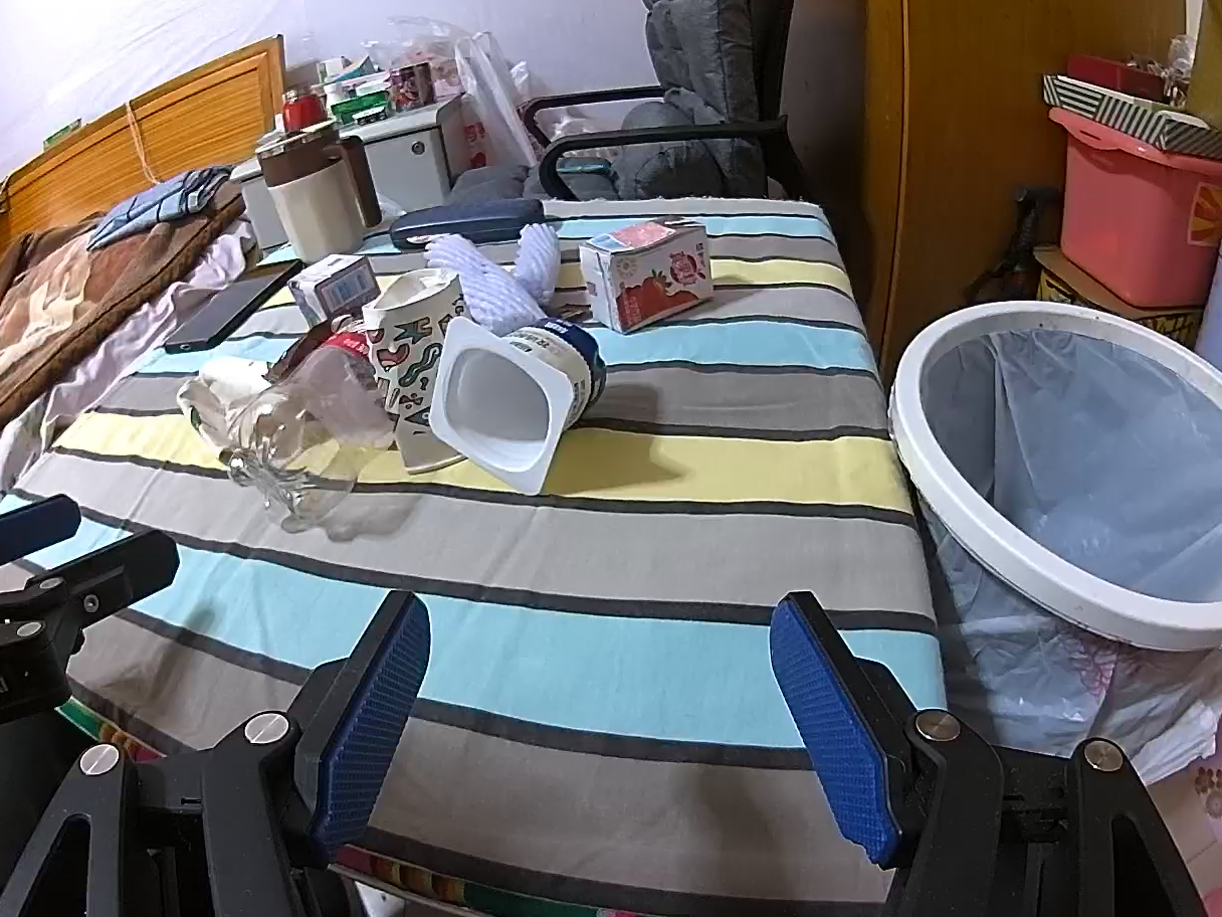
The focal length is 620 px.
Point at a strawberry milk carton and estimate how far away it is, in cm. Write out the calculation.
Location: (645, 273)
Edges: (588, 292), (707, 252)
Size in the image = √((707 − 588)² + (292 − 252)²) = 126 px
Physical size ≈ 7.7 cm
Distance = focal length × physical size ÷ size in the image = 620 × 7.7 ÷ 126 = 37.9 cm
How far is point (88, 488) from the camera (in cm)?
31.0
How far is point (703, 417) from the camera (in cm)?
29.0
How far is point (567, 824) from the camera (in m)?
0.151
